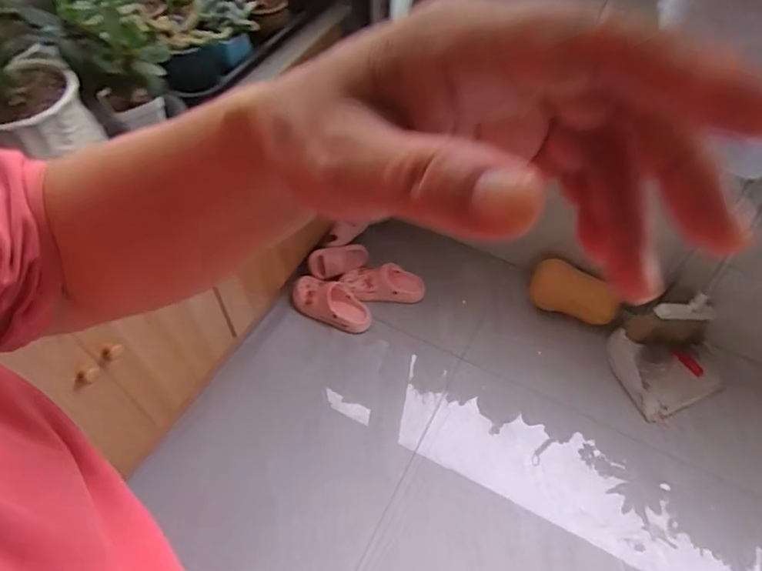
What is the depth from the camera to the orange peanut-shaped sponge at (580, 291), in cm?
144.5
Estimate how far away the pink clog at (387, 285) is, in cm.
150.8
